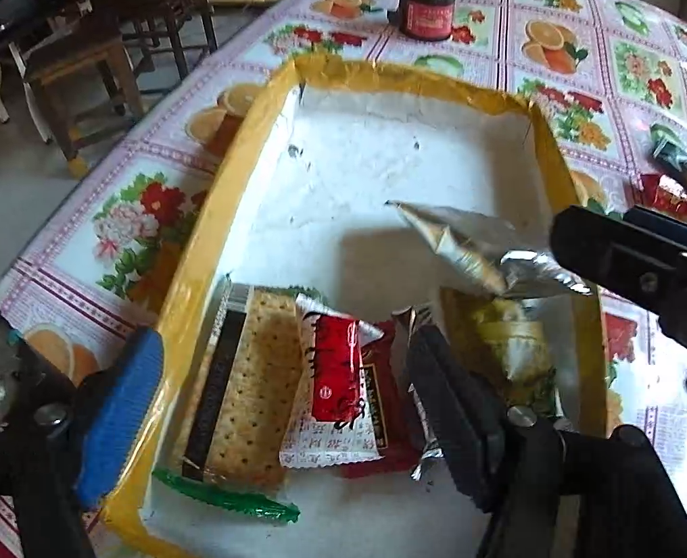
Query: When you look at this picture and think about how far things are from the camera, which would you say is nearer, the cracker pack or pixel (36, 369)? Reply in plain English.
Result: Between the cracker pack and pixel (36, 369), the one more in the foreground is pixel (36, 369).
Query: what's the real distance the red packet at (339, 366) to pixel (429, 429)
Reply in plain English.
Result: The actual distance between the red packet at (339, 366) and pixel (429, 429) is close to 4.3 centimeters.
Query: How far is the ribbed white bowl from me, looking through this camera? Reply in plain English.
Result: There isn't a ribbed white bowl in this view.
